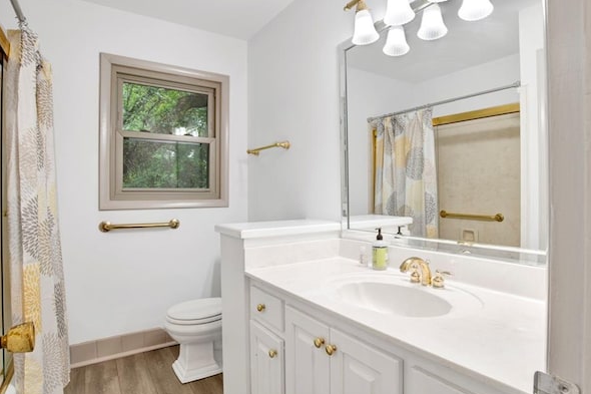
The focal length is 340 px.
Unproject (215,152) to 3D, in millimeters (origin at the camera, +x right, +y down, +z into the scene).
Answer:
(-636, -352, 2720)

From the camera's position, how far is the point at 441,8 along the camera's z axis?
1.36m

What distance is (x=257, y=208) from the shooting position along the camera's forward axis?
265 centimetres

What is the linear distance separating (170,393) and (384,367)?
4.98ft

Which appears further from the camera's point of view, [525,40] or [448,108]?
[448,108]

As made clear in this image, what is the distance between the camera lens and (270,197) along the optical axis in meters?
2.47

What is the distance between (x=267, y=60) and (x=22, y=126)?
5.25 ft

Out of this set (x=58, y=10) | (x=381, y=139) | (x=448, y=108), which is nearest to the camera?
(x=448, y=108)

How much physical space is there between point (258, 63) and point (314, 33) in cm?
73

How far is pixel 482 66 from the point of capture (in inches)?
49.6

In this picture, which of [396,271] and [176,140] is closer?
[396,271]

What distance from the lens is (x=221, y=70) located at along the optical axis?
2.70m

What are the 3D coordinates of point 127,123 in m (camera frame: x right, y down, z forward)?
(-1.19, -0.52, 2.42)

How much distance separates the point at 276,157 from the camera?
2386 mm

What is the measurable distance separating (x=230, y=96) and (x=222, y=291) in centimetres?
163

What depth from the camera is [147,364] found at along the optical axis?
2202mm

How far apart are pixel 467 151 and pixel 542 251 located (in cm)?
42

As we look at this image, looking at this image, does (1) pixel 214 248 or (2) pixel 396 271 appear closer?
(2) pixel 396 271

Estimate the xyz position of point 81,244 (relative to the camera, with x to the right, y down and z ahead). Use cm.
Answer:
(-138, 30, 220)

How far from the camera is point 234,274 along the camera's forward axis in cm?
160

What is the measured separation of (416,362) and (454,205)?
743 mm

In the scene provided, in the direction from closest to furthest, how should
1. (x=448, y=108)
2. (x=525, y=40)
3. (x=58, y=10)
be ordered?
1. (x=525, y=40)
2. (x=448, y=108)
3. (x=58, y=10)

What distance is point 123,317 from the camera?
7.67 ft
